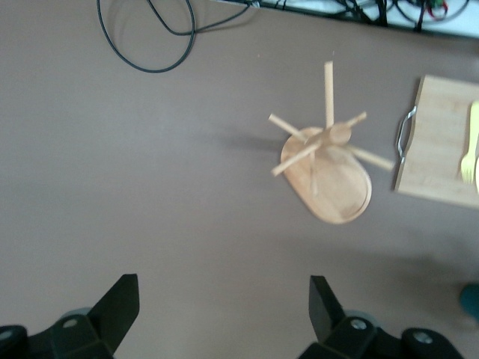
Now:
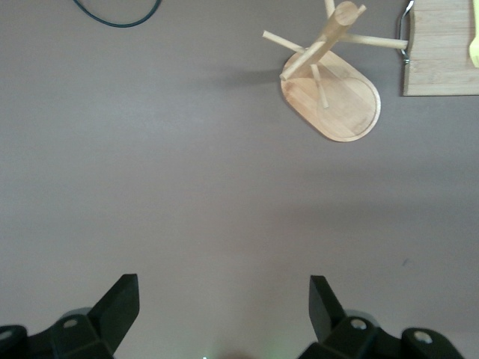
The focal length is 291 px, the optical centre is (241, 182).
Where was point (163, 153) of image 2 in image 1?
[155, 194]
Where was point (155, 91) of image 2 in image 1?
[161, 135]
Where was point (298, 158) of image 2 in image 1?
[283, 228]
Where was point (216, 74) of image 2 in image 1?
[222, 132]
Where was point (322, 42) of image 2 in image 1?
[318, 145]
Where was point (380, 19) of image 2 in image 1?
[384, 116]
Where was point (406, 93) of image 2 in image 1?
[397, 189]
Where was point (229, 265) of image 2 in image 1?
[194, 318]
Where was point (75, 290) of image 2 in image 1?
[36, 309]
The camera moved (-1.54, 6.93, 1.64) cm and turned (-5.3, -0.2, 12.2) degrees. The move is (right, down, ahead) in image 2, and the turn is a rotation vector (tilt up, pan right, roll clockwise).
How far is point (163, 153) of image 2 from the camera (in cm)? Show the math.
Same point in image 1: (155, 194)
Lens distortion: small
With the camera's turn undone = (155, 194) rotated by (5.3, 0.2, -12.2) degrees = (158, 185)
Shift in y = 185 - 153 = 32 px
Pixels from centre = 185 - 182 = 3 px
Depth = (focal length · move down - pixels from centre · move ahead) / shift = (291 · 6.93 - 3 · 1.64) / 32 = (2016.63 - 4.92) / 32 = 2011.71 / 32 = 62.9 cm
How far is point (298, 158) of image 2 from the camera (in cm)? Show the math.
Same point in image 1: (283, 228)
Lens distortion: small
With the camera's turn undone = (283, 228) rotated by (5.3, 0.2, -12.2) degrees = (290, 191)
Shift in y = 191 - 158 = 33 px
Pixels from centre = 191 - 182 = 9 px
Depth = (focal length · move down - pixels from centre · move ahead) / shift = (291 · 6.93 - 9 · 1.64) / 33 = (2016.63 - 14.76) / 33 = 2001.87 / 33 = 60.7 cm
